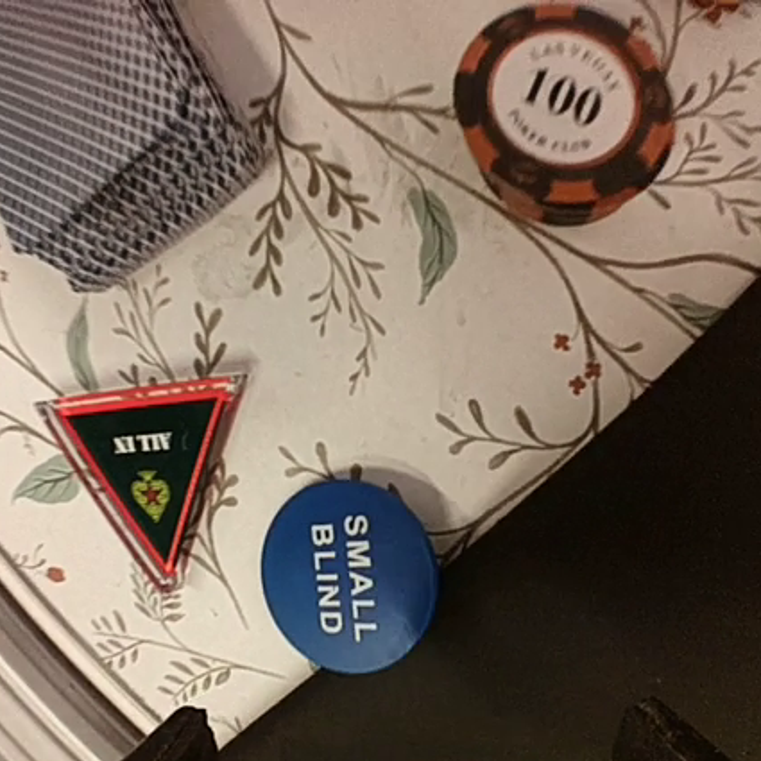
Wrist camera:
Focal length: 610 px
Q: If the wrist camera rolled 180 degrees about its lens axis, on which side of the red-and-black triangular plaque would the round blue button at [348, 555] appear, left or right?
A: Left.
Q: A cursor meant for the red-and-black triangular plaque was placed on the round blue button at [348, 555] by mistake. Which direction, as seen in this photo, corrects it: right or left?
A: Left.
